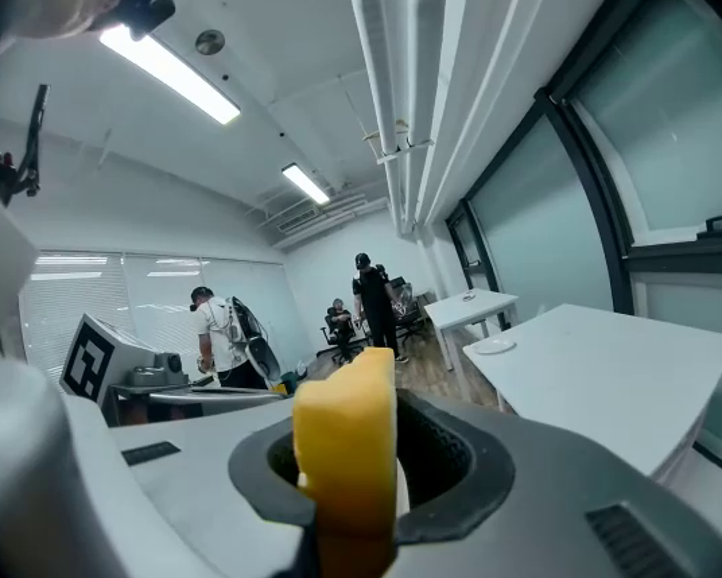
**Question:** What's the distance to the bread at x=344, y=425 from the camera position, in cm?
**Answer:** 5.9 cm.

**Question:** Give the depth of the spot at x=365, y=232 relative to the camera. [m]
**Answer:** 4.436 m.

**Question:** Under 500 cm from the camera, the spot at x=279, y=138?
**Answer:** Yes.

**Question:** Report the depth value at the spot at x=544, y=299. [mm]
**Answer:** 1294 mm.

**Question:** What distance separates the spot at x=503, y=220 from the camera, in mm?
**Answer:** 1558 mm.

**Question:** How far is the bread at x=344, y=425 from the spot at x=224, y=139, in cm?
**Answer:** 323.0 cm.

